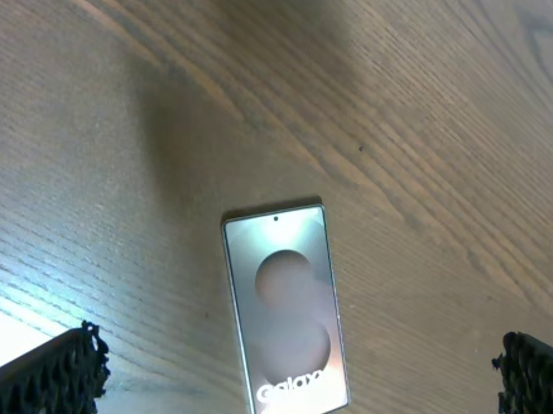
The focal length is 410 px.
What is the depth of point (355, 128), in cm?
33.2
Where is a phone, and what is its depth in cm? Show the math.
Position in the image: (277, 242)
Edge pixels: (237, 328), (337, 312)
Apparent size = √((337 − 237)² + (328 − 312)²) = 101 px
Real size ≈ 7.7 cm
Distance from the camera = focal length × real size / apparent size = 410 × 7.7 / 101 = 31.3 cm
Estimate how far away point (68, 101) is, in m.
0.248
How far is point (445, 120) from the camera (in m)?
0.372
